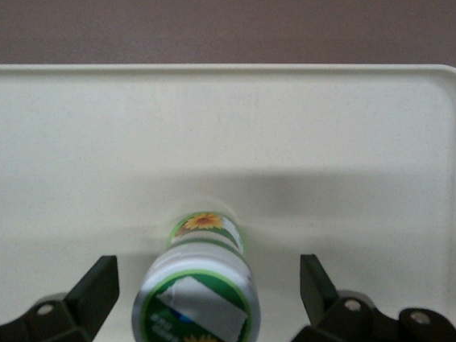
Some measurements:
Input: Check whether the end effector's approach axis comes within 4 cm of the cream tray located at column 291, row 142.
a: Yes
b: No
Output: b
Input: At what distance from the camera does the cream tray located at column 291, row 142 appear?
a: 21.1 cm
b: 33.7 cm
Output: a
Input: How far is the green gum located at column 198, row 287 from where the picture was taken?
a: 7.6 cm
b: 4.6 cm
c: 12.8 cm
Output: c
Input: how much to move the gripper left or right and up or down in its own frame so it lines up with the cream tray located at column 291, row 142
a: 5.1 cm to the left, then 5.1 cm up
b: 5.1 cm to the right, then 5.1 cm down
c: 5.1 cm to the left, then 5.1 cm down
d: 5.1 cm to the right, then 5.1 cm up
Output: d
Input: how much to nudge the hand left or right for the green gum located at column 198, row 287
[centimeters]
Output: 0.3 cm to the left
